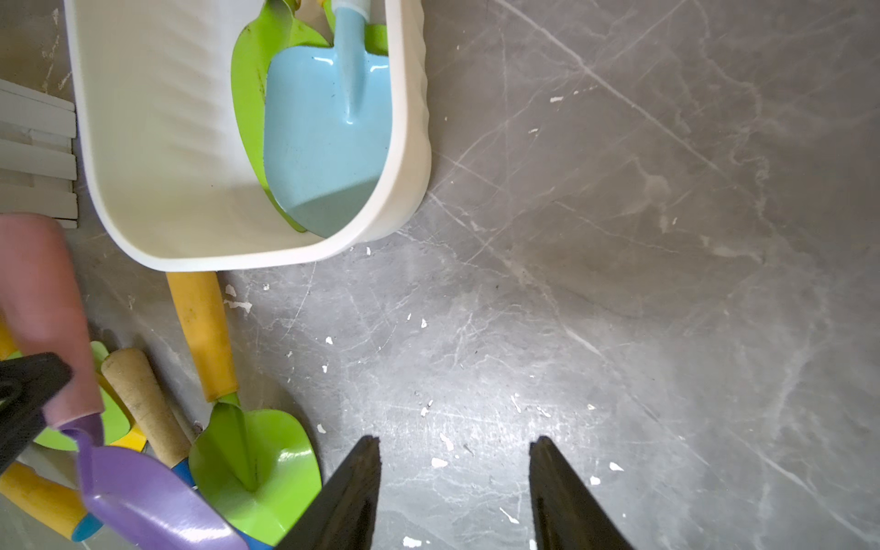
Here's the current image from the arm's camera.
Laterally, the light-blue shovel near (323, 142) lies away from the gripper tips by seven centimetres to the left.
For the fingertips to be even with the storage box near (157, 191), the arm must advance ten centimetres.
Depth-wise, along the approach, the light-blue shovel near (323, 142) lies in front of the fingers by eleven centimetres.
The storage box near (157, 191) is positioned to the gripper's left.
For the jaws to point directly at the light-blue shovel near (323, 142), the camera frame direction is up.
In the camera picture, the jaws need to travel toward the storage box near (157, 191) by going up.
